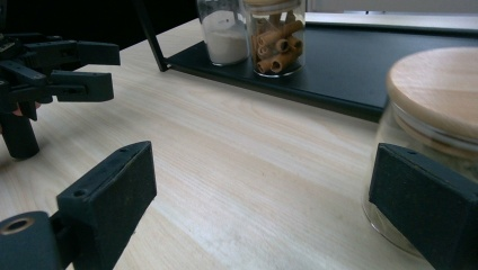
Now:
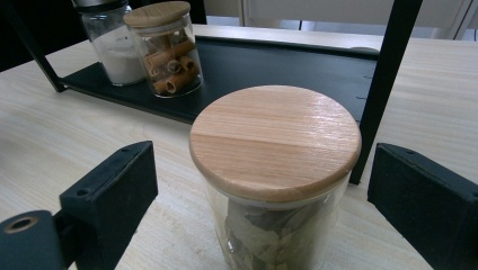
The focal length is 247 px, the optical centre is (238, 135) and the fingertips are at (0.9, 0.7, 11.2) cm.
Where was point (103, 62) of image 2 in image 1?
[208, 42]
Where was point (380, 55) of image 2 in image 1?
out of view
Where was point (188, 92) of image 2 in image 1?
[290, 73]
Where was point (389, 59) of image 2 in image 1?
out of view
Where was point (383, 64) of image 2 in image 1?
out of view
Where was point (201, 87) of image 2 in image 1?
[304, 67]
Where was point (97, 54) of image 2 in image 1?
[204, 34]
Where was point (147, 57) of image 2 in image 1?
[258, 36]
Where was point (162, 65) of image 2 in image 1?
[272, 44]
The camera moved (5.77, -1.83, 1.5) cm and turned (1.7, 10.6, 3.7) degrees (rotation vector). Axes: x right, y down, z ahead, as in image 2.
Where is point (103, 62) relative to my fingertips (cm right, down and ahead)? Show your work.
Match in image 1: (208, 42)
Lens distortion: small
With the camera's turn undone = (208, 42) rotated by (-1.7, -10.6, -3.7) degrees = (155, 50)
Disparity in x = 155 − 103 = 52 px
Pixels from centre = 155 − 238 = -83 px
Depth = (focal length × move right − pixels from centre × move ahead) ÷ disparity = (247 × 5.77 − (-83) × 1.5) ÷ 52 = (1425.19 − (-124.5)) ÷ 52 = 1549.69 ÷ 52 = 29.8 cm
Right of the camera ≈ -16.6 cm
Down from the camera ≈ -9.0 cm
Offset = (right, down, depth) − fingertips = (-16.6, -9.0, 29.8) − (0.9, 0.7, 11.2) = (-17.5, -9.7, 18.6) cm
Would closing now pinch that exact spot? no
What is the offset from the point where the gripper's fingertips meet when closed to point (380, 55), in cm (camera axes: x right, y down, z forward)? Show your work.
Match in image 1: out of view, so can't triangulate
Depth ≈ 12.4 cm
Right of the camera = (x − centre x) × depth ÷ focal length = (380 − 238) × 12.4 ÷ 247 = 7.1 cm
Down from the camera = (y − centre y) × depth ÷ focal length = (55 − 135) × 12.4 ÷ 247 = -4.0 cm
Offset = (right, down, depth) − fingertips = (7.1, -4.0, 12.4) − (0.9, 0.7, 11.2) = (6.2, -4.7, 1.2) cm
Would closing now pinch that exact spot? no
